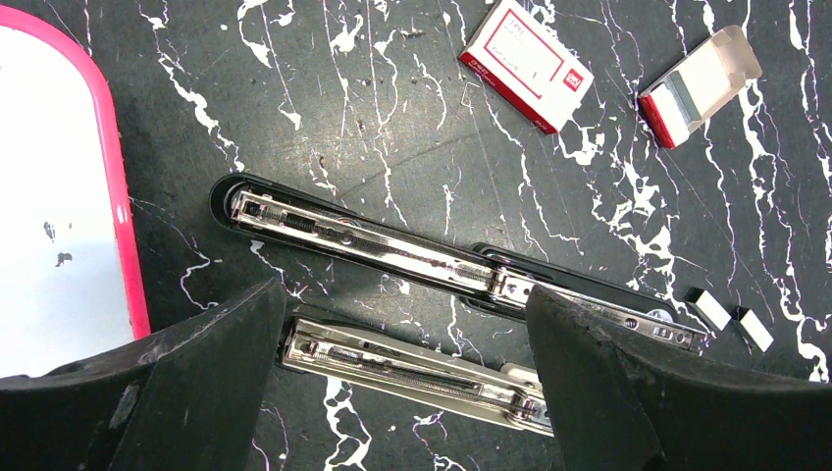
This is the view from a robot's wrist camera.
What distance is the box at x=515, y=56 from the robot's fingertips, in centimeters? About 14.9 cm.
